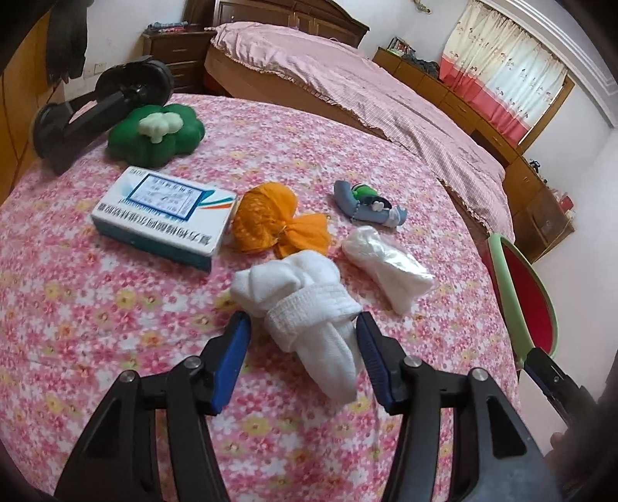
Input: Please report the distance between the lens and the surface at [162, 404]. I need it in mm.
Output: 57 mm
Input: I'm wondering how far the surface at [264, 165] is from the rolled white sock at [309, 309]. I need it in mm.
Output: 148 mm
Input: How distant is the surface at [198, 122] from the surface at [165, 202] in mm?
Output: 104 mm
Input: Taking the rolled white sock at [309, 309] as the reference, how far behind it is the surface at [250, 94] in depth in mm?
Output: 863 mm
